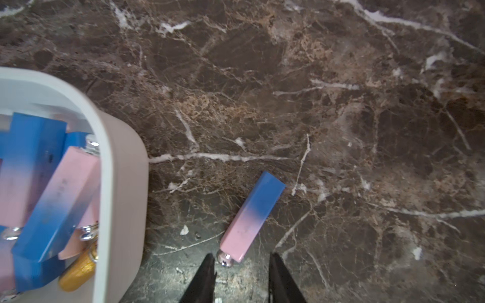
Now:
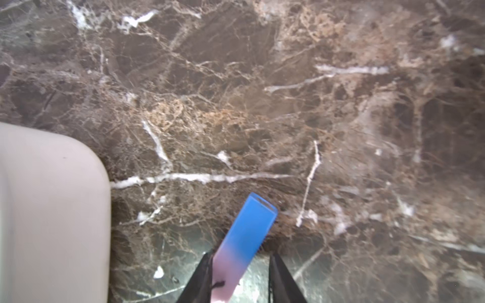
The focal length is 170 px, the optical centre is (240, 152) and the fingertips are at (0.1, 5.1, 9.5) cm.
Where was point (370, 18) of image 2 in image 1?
[349, 49]
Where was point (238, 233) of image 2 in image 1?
[257, 198]
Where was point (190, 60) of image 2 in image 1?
[216, 65]
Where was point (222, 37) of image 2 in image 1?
[242, 50]
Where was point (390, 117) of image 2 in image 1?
[358, 120]
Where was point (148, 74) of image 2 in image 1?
[181, 73]
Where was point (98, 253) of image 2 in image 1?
[142, 210]
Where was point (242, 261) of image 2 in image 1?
[259, 220]
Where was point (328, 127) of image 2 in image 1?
[317, 124]
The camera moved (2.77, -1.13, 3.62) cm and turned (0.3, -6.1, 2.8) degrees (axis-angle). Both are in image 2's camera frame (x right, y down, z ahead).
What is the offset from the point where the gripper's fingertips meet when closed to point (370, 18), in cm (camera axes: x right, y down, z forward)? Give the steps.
In image 1: (349, 49)
Lens distortion: small, but non-square pixels can throw off triangulation
Depth by eye ≈ 11.7 cm
Right of the camera ≈ 9.0 cm
Down from the camera ≈ -8.6 cm
Offset = (right, down, depth) - fingertips = (9.0, -8.6, 11.7) - (0.1, 5.1, 9.5) = (8.9, -13.7, 2.2) cm
Between the fingers? no
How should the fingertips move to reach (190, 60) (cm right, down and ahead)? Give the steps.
In image 1: (216, 65)
Lens distortion: small
Without the rotation = (216, 65) rotated by (-0.3, 6.1, -2.8) degrees = (230, 68)
Disparity in x = 230 - 190 = 40 px
Pixels from centre = 230 - 240 = -10 px
Depth = (focal length × move right - pixels from centre × move ahead) / disparity = (170 × 2.77 - (-10) × 3.62) / 40 = (470.9 - (-36.2)) / 40 = 507.1 / 40 = 12.7 cm
Right of the camera ≈ -3.7 cm
Down from the camera ≈ -6.4 cm
Offset = (right, down, depth) - fingertips = (-3.7, -6.4, 12.7) - (0.1, 5.1, 9.5) = (-3.8, -11.5, 3.2) cm
Between the fingers? no
